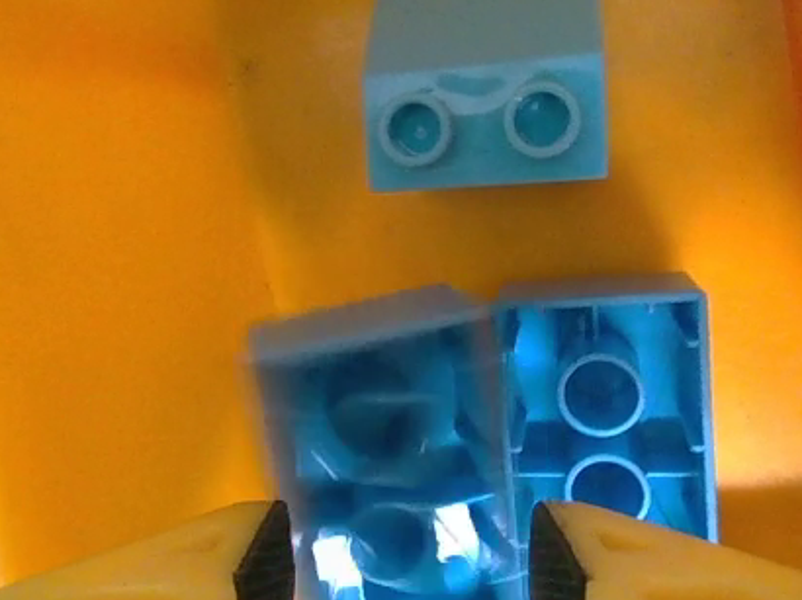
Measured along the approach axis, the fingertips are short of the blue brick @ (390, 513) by 0.3 inches.
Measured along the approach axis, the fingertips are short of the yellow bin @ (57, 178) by 0.8 inches.
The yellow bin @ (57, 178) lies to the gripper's left.
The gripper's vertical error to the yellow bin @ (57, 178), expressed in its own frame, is 1.6 inches up.
